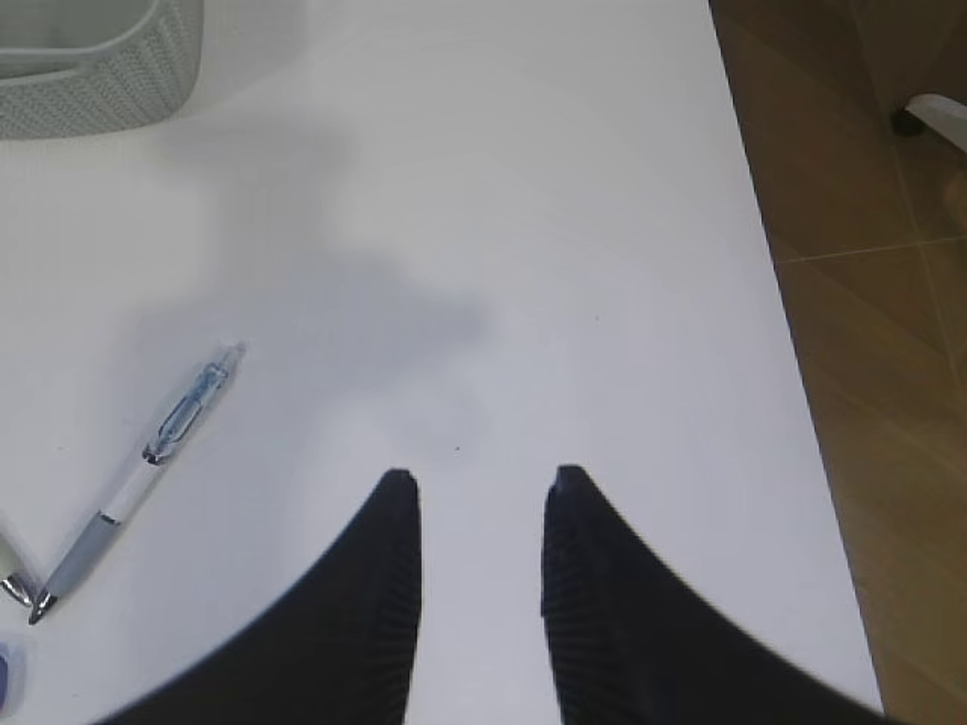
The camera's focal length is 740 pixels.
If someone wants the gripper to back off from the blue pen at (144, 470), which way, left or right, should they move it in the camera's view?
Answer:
right
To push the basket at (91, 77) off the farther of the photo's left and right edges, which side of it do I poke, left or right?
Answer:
left
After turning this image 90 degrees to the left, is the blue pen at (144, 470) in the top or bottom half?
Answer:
bottom
